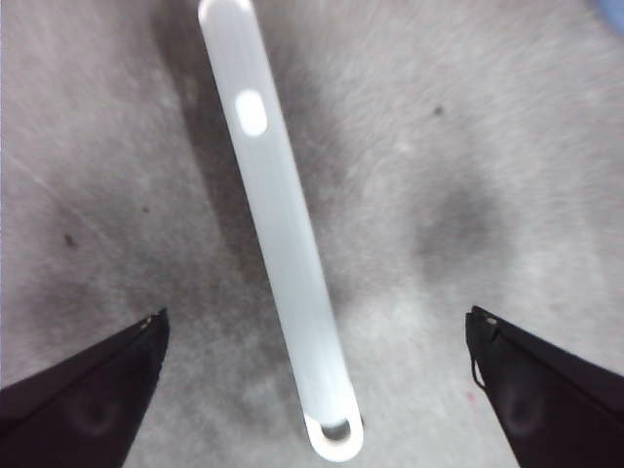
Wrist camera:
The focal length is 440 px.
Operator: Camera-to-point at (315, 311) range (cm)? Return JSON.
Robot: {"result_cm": 16.1}
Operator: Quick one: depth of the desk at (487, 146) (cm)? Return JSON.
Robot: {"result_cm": 18.0}
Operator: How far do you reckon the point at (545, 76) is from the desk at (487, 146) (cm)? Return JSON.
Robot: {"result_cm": 3.9}
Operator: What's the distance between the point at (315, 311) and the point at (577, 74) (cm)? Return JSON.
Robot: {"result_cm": 14.7}
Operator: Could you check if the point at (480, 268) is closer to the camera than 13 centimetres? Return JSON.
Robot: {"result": false}
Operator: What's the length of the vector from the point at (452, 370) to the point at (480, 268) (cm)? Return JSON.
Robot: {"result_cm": 4.2}
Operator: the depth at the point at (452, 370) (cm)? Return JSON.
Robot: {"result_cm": 17.3}
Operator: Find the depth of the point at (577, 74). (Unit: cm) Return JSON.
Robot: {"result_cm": 18.5}
